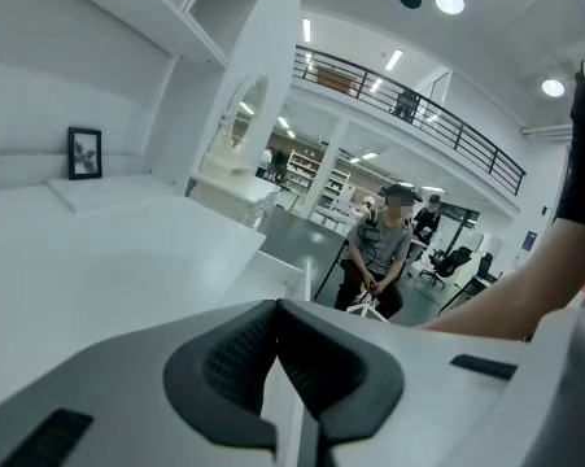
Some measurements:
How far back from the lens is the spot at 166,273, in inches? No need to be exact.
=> 13
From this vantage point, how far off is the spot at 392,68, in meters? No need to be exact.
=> 3.66
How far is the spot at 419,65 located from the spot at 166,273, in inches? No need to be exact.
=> 252
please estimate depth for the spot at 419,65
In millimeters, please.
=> 3494
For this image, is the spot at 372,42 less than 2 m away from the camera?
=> No
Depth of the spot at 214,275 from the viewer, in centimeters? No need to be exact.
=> 39
